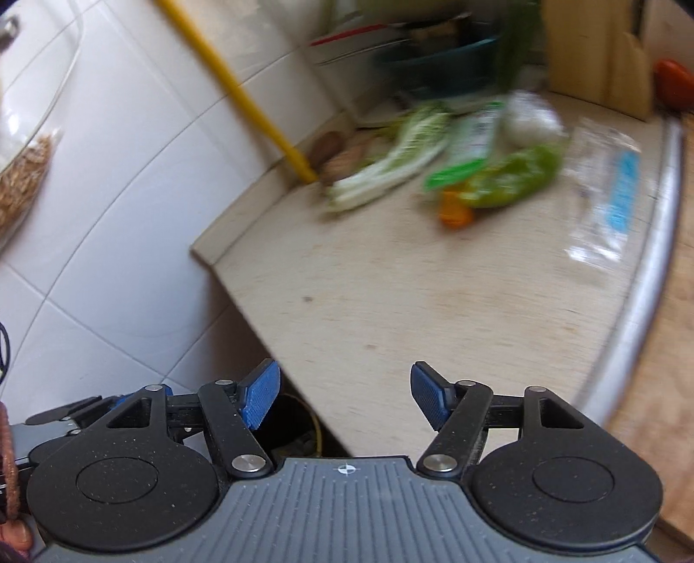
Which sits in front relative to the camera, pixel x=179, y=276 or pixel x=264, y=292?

pixel x=264, y=292

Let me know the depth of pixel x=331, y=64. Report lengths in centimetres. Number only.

38.9

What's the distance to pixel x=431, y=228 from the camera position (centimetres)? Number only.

27.6

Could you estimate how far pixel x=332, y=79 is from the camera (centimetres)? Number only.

40.6

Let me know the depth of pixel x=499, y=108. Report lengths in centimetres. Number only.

28.1

